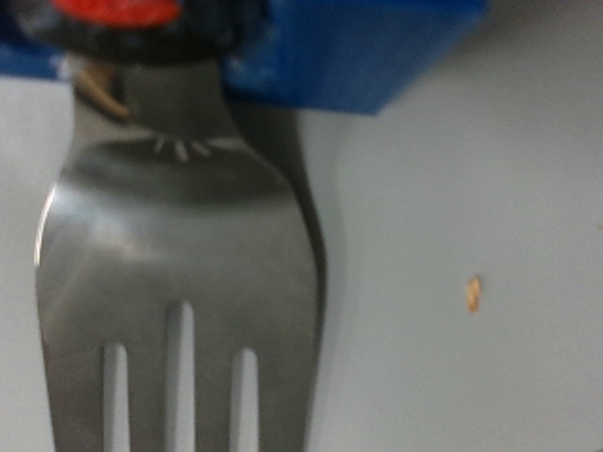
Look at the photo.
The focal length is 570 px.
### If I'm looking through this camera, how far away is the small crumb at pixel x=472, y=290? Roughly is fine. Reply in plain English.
The small crumb at pixel x=472, y=290 sits about 9 centimeters away.

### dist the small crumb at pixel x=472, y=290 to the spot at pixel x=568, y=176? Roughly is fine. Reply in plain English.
It's about 2 centimeters.

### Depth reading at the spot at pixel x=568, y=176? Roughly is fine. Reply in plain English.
Estimated at 9 centimeters.

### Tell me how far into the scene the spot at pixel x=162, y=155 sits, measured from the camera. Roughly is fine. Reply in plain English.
It's about 7 centimeters away.

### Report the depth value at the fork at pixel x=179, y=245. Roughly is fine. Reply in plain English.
Around 8 centimeters.

